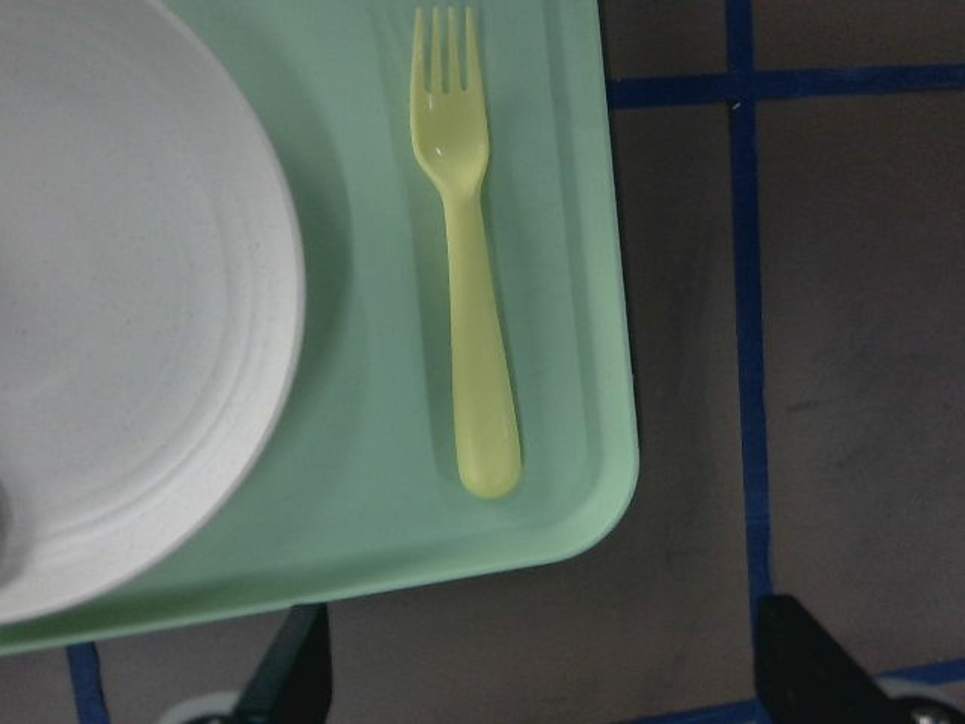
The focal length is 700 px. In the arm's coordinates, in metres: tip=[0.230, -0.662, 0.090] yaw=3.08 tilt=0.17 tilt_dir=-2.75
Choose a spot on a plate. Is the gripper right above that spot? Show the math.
Plate: pixel (153, 272)
Spot straight below the gripper: (485, 522)
Error right in the picture ≈ -0.104 m
Error up in the picture ≈ 0.089 m
Picture right, in the arm's axes = (cos(yaw), sin(yaw)) = (cos(3.08), sin(3.08)) = (-0.998, 0.062)
Picture up, in the arm's axes = (-sin(yaw), cos(yaw)) = (-0.062, -0.998)
Move = error right × picture right + error up × picture up = -0.104 × (-0.998, 0.062) + 0.089 × (-0.062, -0.998) = (0.098, -0.095) m
Target = tip + move = (0.230, -0.662) + (0.098, -0.095) = (0.328, -0.757) m
Distance to move = √(0.098² + (-0.095)²) = 0.136 m
Lined up (within 0.02 m)? 0.136 ≥ 0.02, so no
